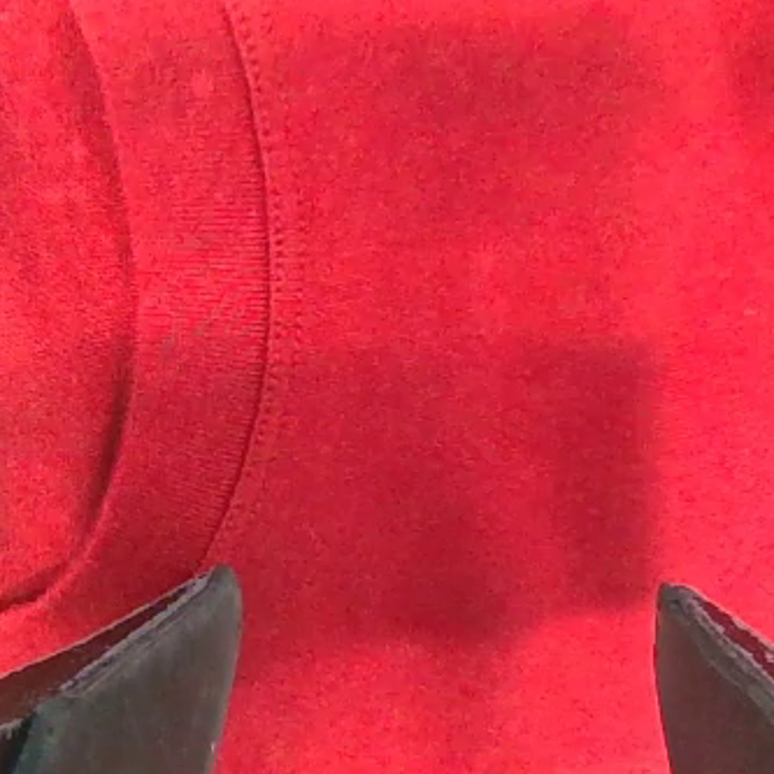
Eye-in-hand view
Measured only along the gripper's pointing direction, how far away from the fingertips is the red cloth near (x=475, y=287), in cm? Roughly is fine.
Still 4 centimetres.
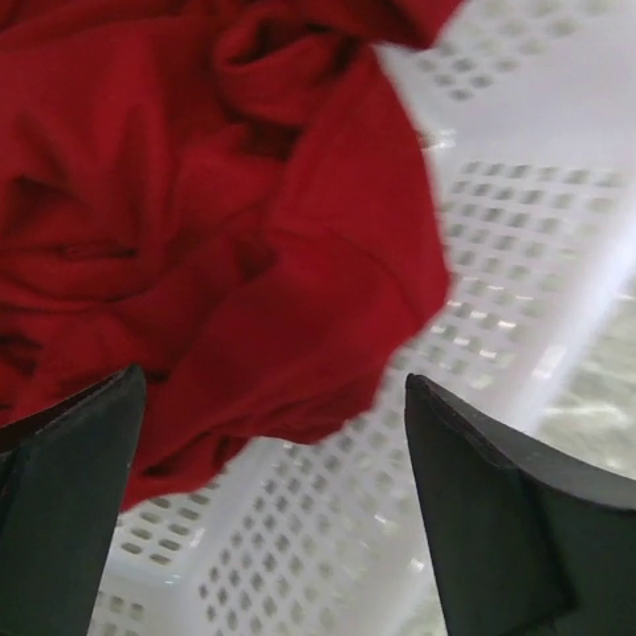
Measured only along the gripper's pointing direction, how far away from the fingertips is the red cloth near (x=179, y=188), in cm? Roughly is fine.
Still 6 centimetres.
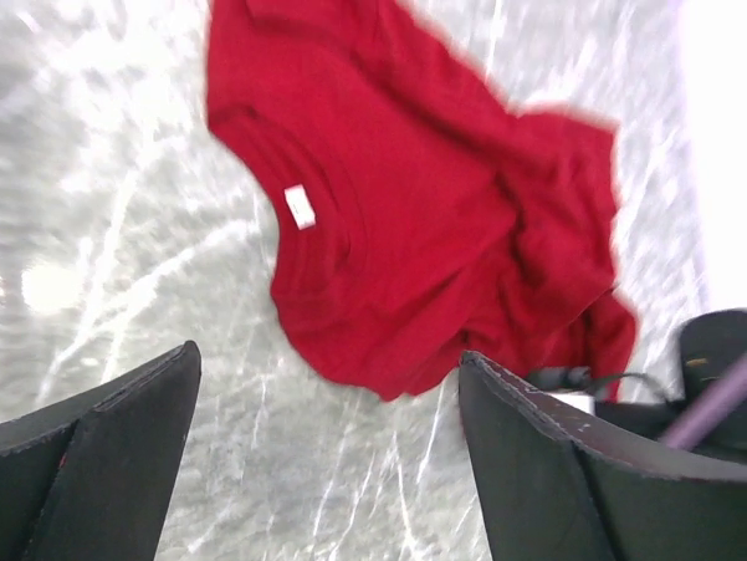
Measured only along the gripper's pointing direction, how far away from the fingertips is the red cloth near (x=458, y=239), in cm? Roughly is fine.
Still 23 centimetres.
